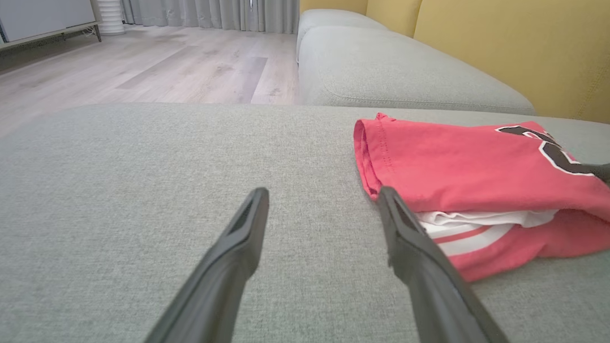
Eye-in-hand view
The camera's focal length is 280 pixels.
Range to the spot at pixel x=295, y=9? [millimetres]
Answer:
3239mm
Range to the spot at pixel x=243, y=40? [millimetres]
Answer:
2781mm
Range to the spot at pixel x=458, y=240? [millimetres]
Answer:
161mm
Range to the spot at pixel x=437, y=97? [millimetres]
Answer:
592mm
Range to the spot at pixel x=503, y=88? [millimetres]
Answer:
670mm
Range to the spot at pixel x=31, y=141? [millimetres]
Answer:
303mm
